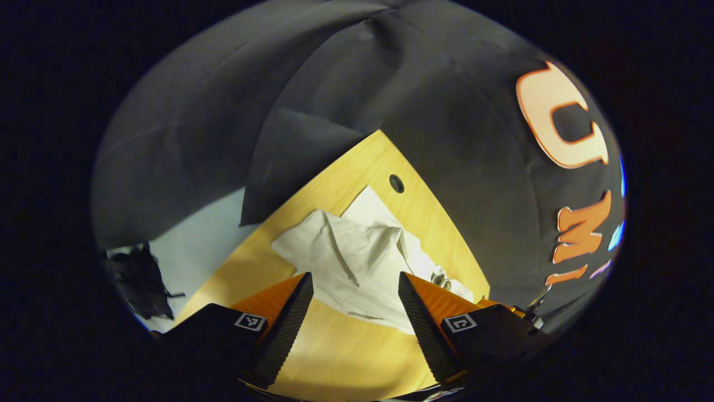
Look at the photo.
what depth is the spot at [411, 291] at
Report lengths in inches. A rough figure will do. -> 4 inches from the camera.
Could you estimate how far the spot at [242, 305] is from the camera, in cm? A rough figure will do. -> It's 8 centimetres away.
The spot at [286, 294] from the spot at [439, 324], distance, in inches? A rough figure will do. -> My estimate is 4 inches.
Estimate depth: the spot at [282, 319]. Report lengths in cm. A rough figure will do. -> The spot at [282, 319] sits about 7 centimetres away.
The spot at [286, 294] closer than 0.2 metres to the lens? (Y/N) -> Y.
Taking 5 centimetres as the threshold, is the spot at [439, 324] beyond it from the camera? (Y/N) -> Y.
